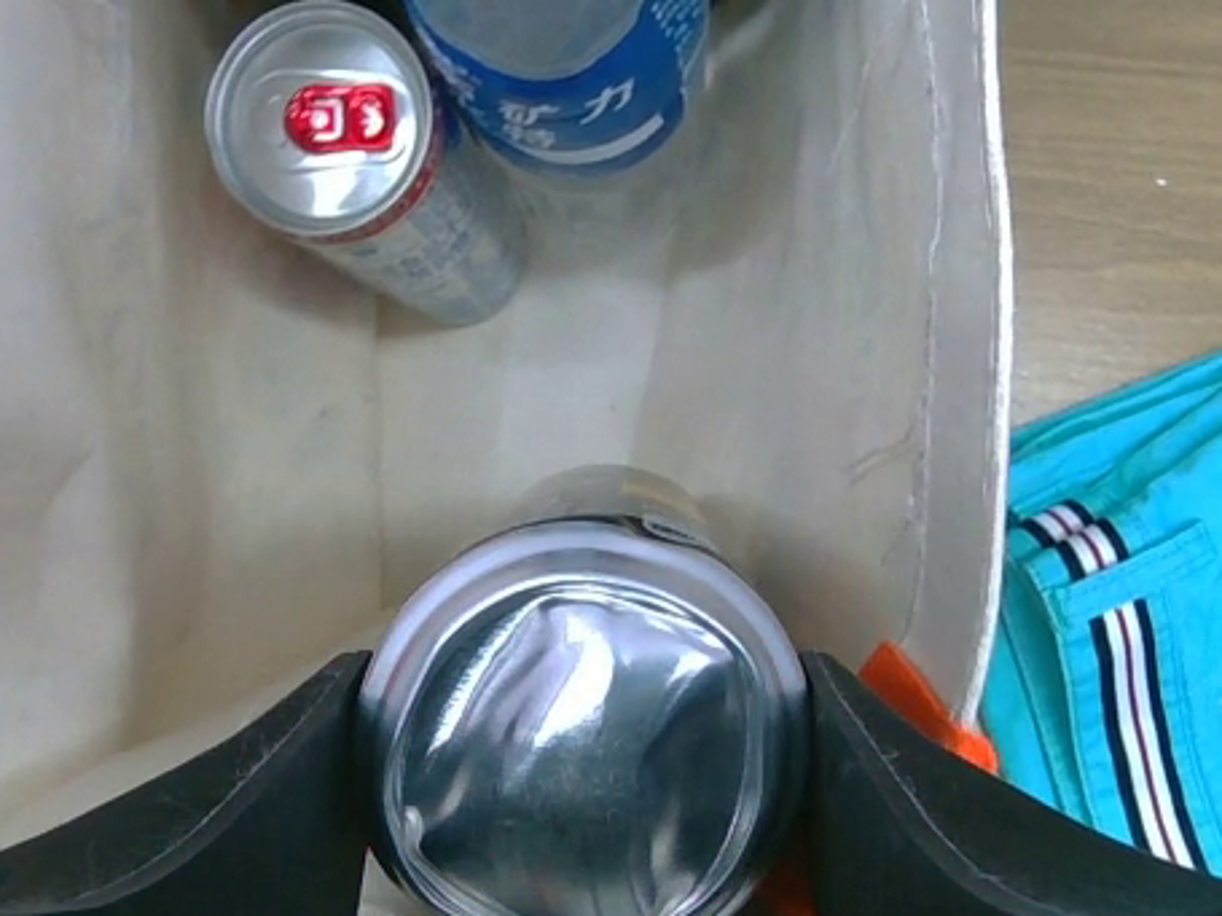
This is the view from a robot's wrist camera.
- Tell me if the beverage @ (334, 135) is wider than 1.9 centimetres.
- Yes.
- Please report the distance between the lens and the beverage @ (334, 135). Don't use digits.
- Twenty-four centimetres.
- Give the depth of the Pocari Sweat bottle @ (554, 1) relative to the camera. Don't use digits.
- Nineteen centimetres.
